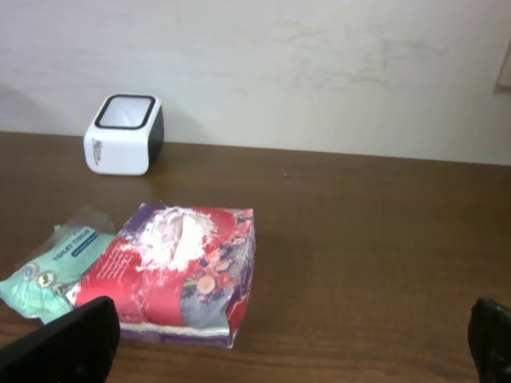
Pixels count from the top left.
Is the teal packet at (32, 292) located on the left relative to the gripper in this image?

Yes

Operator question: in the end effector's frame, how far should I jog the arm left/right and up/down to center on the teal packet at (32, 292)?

19.5 centimetres to the left; 10.7 centimetres down

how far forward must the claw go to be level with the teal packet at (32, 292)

13.0 centimetres

